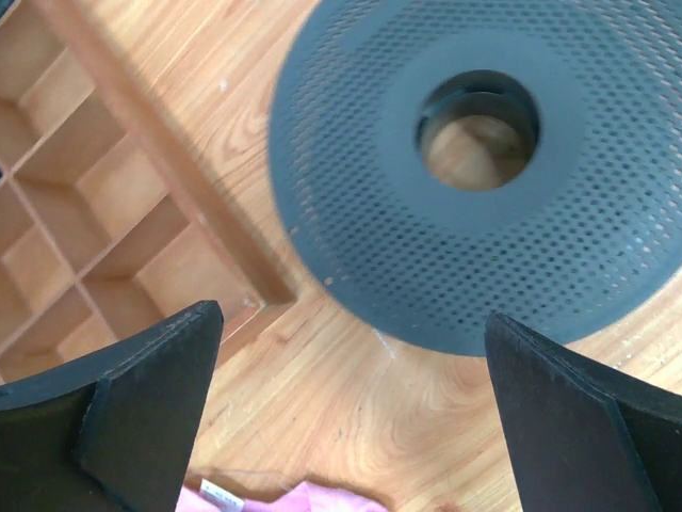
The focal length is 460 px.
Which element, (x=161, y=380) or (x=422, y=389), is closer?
(x=161, y=380)

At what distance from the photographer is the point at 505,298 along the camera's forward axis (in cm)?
19.4

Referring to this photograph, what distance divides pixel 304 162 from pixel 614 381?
6.50 inches

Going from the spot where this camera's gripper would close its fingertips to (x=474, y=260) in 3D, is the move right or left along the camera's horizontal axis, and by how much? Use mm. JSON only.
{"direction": "right", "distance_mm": 55}

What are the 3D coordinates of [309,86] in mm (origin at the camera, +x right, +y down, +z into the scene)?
(-15, -81, 221)

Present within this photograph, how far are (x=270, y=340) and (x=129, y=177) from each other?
153 millimetres

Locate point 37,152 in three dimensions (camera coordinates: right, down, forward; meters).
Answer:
(-0.190, -0.065, 0.292)

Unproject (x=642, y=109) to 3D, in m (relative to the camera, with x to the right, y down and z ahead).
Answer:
(0.123, -0.060, 0.184)

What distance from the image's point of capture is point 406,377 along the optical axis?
0.892ft

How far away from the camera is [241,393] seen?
0.300 m

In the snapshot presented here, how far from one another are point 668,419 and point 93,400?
91 millimetres

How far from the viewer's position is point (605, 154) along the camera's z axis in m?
0.186

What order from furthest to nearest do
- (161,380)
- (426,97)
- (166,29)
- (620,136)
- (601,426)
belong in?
(166,29) → (426,97) → (620,136) → (161,380) → (601,426)

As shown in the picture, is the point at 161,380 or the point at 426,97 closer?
the point at 161,380

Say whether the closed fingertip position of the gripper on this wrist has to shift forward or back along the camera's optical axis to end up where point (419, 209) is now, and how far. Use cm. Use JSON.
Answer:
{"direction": "forward", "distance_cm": 5.7}

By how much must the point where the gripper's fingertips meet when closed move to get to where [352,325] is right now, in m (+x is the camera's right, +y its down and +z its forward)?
(0.004, 0.023, 0.133)

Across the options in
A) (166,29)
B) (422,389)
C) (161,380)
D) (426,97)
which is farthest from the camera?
(166,29)

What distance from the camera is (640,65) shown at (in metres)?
0.184

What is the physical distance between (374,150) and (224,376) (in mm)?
181

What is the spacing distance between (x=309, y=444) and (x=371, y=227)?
0.154m

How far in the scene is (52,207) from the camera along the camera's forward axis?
305 mm

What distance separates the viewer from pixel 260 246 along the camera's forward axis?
298mm

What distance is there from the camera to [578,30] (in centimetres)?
19.1

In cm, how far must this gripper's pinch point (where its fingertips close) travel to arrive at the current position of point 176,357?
5.6

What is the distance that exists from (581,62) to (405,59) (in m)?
0.075

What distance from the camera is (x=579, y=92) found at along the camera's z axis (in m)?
0.191

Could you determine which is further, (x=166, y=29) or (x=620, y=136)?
(x=166, y=29)
